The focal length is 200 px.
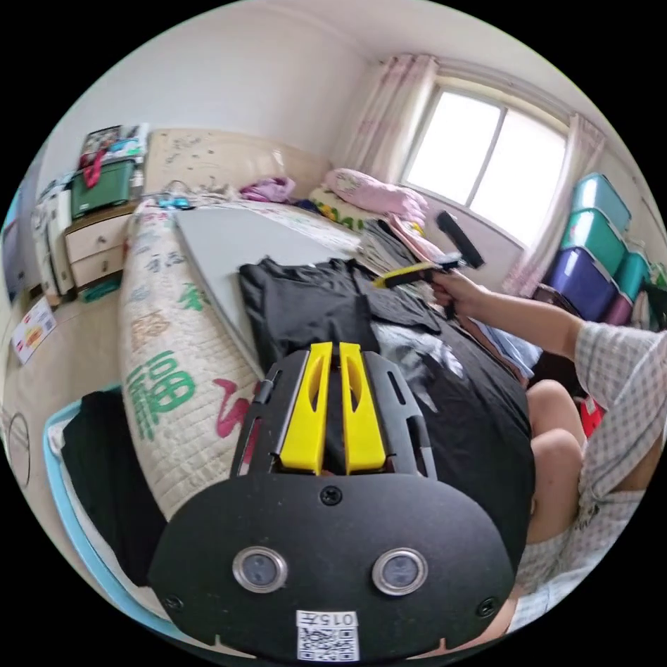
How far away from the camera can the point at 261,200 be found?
54.92 inches

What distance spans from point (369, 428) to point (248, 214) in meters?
1.139

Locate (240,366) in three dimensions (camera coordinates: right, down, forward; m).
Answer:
(-0.116, 0.040, 0.229)

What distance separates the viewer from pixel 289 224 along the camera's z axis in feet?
3.131

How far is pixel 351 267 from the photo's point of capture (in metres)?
0.556

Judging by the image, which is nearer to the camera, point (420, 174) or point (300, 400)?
point (300, 400)

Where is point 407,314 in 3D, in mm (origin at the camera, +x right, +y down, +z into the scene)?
(166, -44, 426)

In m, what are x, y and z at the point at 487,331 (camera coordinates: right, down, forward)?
(0.502, -0.010, 0.527)

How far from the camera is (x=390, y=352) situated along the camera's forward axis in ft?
1.029

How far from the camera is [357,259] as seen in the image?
707 mm

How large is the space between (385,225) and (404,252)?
0.152 m

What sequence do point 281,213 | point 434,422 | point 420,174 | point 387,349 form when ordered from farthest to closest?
point 420,174, point 281,213, point 387,349, point 434,422

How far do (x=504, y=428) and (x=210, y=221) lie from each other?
1.095 metres

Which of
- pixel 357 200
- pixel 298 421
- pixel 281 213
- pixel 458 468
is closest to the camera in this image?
pixel 298 421

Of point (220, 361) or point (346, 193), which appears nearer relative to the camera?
point (220, 361)

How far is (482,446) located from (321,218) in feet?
5.259

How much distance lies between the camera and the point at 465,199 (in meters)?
1.404

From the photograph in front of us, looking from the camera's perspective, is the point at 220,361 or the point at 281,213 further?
the point at 281,213

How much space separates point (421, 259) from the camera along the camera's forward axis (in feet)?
2.180

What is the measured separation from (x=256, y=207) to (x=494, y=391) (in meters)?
1.537

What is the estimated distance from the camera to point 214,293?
30.2cm

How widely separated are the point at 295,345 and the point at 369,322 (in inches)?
5.87

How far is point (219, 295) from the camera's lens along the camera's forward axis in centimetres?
30.1
